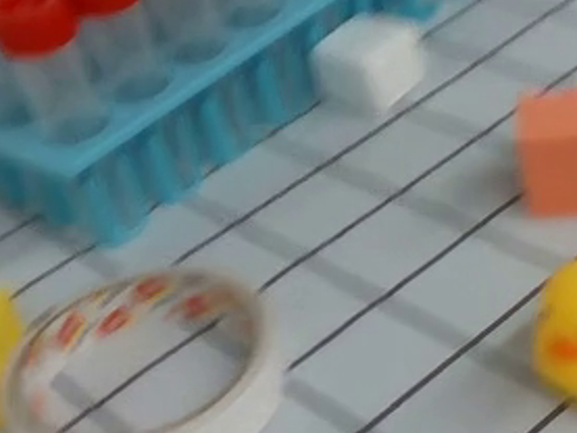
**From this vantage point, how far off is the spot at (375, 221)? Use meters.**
Around 0.491 meters.

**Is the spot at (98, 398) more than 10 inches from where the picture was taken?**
Yes.

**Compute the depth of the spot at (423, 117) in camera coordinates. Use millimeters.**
Around 551 millimeters.

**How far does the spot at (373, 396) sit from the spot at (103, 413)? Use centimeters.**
Around 9.1 centimeters.

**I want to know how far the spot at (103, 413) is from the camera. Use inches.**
Around 16.8 inches.

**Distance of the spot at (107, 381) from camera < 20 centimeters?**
No.

